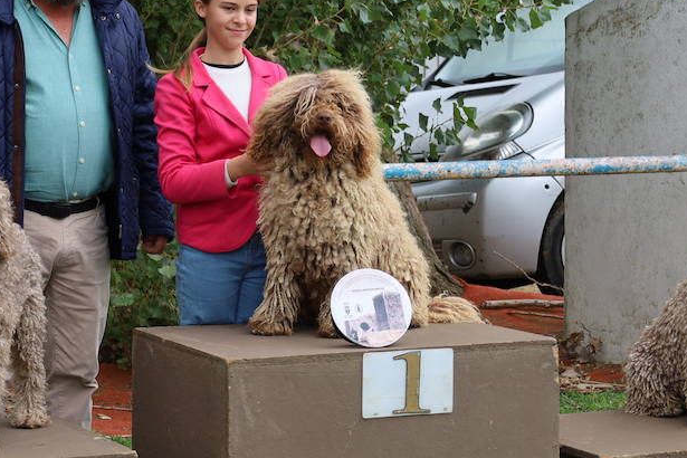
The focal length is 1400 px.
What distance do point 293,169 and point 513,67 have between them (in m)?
7.42

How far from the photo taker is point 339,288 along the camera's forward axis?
4.22 meters

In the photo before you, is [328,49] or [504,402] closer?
[504,402]

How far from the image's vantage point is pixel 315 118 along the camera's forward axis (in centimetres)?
411

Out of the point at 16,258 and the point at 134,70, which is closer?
the point at 16,258

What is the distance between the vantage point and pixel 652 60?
323 inches

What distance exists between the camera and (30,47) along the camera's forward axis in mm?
4503

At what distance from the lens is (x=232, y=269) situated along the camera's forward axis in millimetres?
4781

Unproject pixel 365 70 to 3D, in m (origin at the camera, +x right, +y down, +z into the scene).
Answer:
(0.12, -0.88, 7.81)

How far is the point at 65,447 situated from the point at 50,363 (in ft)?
2.27

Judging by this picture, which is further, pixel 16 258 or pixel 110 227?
pixel 110 227

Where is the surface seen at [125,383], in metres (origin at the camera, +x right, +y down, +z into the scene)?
(-1.28, 0.91, 8.21)

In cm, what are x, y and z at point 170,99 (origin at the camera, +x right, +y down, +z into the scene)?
(-57, -43, 462)

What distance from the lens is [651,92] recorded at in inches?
323

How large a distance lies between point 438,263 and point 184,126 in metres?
5.03

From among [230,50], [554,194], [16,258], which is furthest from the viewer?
[554,194]

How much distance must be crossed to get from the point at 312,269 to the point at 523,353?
726mm

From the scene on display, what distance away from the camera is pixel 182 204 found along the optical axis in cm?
471

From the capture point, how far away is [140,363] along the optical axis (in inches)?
182

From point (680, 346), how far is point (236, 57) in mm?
1810

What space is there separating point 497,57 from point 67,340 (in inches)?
297

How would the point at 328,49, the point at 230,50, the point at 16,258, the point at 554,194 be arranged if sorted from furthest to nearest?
the point at 554,194 → the point at 328,49 → the point at 230,50 → the point at 16,258

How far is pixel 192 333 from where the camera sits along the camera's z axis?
4.51 m
